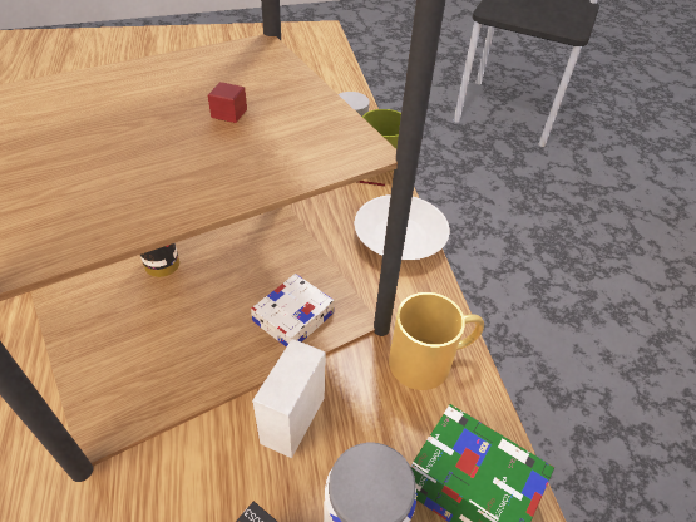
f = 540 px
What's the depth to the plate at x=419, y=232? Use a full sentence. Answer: From the look of it, the plate at x=419, y=232 is 82.4 cm from the camera.
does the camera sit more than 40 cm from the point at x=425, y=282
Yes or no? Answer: yes
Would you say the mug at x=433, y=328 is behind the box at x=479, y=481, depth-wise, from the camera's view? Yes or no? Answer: yes
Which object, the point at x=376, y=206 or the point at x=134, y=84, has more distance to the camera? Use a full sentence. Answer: Between the point at x=376, y=206 and the point at x=134, y=84, the greater distance from the camera belongs to the point at x=376, y=206.
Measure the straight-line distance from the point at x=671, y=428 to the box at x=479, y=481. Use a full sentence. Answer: A straight line from the point at x=671, y=428 to the box at x=479, y=481 would be 117.1 cm long.
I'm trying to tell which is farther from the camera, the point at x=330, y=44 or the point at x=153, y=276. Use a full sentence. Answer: For the point at x=330, y=44 versus the point at x=153, y=276, the deeper object is the point at x=330, y=44.
